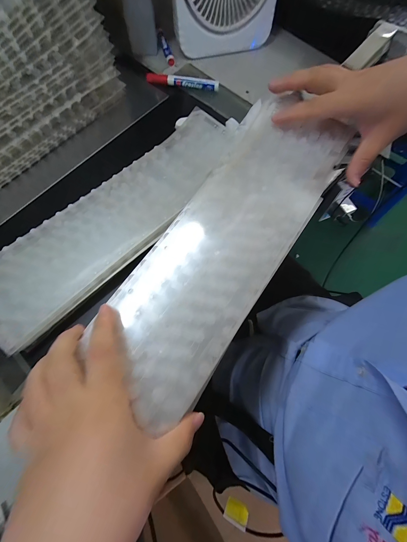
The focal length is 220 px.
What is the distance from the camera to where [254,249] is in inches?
9.19

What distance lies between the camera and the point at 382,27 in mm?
392

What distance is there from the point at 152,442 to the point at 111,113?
0.509m

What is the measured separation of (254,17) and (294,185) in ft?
1.443

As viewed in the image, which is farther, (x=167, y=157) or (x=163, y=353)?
(x=167, y=157)

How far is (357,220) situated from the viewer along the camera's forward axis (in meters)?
0.831

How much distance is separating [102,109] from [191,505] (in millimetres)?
1219

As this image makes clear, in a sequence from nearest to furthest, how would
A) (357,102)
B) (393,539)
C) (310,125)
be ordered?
(393,539) < (357,102) < (310,125)

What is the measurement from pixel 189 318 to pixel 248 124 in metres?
0.348

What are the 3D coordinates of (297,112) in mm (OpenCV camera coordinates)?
(109, -185, 260)

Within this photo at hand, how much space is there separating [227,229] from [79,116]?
1.172 feet

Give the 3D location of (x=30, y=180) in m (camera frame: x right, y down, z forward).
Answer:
(-0.297, -0.155, 0.384)

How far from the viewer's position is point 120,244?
0.290 metres

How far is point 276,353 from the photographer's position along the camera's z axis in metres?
0.361

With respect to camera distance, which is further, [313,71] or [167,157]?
[167,157]

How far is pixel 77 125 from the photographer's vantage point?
38.6 centimetres

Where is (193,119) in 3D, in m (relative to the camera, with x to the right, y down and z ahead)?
(-0.016, -0.244, 0.360)

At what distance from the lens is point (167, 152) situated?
349 mm

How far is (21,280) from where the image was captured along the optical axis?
274 millimetres

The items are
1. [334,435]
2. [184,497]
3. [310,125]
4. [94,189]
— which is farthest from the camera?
[184,497]

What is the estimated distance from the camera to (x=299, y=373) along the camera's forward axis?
27.6 cm

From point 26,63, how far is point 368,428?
1.798 ft
